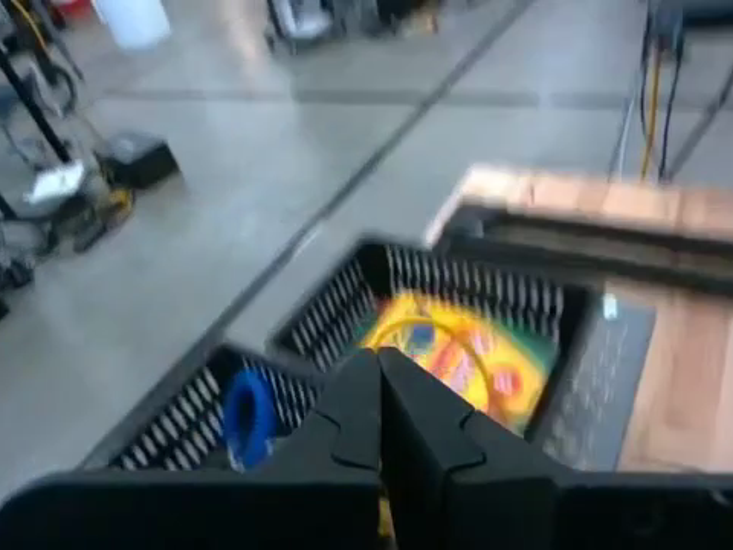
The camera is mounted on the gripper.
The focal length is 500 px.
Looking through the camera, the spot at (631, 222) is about 0.55 m away.
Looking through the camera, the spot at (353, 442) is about 0.06 m away.
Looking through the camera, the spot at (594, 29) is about 3.30 m away.
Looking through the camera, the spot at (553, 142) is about 2.38 m away.
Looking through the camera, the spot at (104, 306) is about 2.14 m away.
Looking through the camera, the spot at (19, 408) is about 1.75 m away.
